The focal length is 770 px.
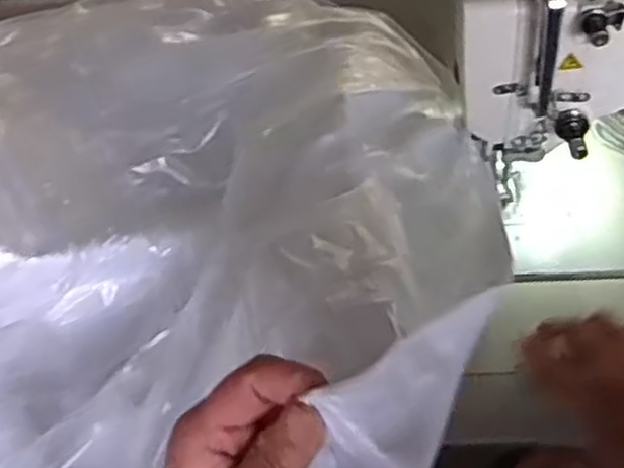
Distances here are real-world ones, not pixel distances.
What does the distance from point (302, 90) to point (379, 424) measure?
14.82 inches

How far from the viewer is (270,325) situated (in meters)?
0.427

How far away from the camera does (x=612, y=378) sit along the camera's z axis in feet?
1.513

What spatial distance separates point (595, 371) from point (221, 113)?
1.179 feet

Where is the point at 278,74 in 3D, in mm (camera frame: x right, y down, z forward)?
(-28, -140, 663)

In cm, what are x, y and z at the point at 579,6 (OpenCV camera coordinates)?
(17.2, -14.5, 46.3)

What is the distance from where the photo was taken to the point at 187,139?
64.8cm

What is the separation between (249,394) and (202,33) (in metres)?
0.480

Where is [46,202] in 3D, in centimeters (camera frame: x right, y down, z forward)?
(-19.7, -2.8, 61.2)

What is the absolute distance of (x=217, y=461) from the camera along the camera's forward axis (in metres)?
0.351

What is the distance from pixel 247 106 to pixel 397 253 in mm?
274

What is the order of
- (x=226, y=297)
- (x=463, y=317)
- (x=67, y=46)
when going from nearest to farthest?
1. (x=463, y=317)
2. (x=226, y=297)
3. (x=67, y=46)

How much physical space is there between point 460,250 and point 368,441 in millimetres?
215

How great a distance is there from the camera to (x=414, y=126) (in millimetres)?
605

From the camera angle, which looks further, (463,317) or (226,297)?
(226,297)

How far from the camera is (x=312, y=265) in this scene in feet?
1.407

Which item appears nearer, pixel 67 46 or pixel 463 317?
pixel 463 317

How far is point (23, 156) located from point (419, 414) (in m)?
0.419

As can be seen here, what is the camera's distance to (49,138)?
645 mm

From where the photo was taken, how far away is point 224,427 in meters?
0.353

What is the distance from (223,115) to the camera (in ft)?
2.140

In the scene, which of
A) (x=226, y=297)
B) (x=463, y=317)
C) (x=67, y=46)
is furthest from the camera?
(x=67, y=46)
